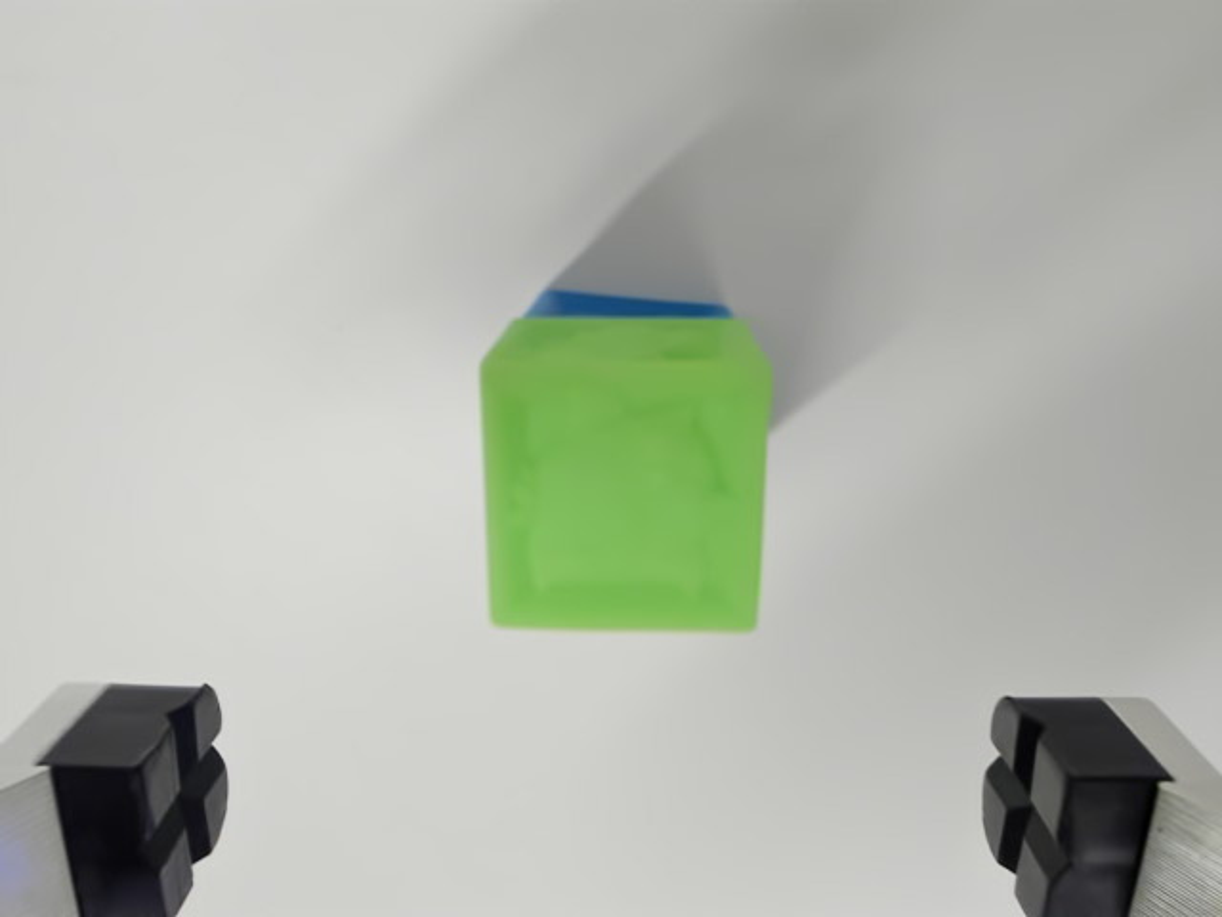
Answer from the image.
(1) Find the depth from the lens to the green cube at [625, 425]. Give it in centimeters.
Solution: approx. 17.9 cm
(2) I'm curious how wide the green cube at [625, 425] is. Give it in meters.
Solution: approx. 0.052 m
